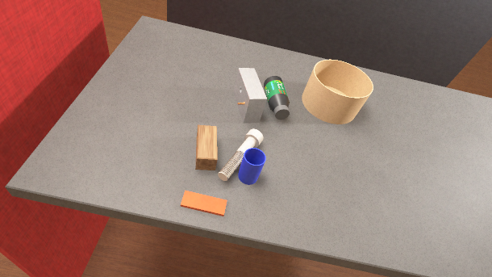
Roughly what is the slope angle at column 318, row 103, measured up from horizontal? 89 deg
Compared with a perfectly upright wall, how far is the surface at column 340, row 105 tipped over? 1 deg
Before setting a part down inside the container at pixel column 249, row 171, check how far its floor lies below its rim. 5.1 centimeters
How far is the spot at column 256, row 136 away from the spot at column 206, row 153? 10.3 centimeters
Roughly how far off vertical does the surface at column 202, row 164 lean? 0 deg
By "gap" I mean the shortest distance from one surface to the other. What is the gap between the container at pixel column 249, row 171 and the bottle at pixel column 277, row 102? 13.8 centimeters
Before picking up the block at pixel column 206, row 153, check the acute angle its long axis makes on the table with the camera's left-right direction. 85 deg
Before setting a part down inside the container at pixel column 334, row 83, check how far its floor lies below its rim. 7.2 centimeters
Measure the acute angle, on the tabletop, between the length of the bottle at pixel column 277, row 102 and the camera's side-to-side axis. 82 deg
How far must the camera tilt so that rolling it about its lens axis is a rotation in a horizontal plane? 43 deg
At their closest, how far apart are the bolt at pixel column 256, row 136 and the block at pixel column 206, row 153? 1.0 centimeters
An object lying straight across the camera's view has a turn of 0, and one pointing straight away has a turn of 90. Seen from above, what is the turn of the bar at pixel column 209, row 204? 8 deg
